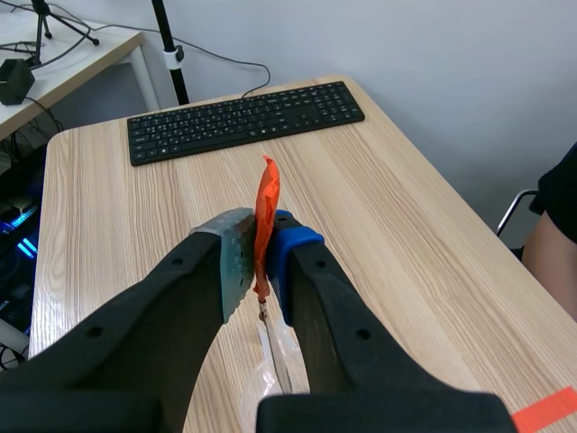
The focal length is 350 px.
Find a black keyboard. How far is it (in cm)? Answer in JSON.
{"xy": [211, 126], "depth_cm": 62.4}
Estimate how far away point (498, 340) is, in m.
0.402
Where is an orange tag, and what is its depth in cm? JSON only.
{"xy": [269, 189], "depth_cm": 11.0}
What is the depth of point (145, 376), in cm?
6.9
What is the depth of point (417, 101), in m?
0.744
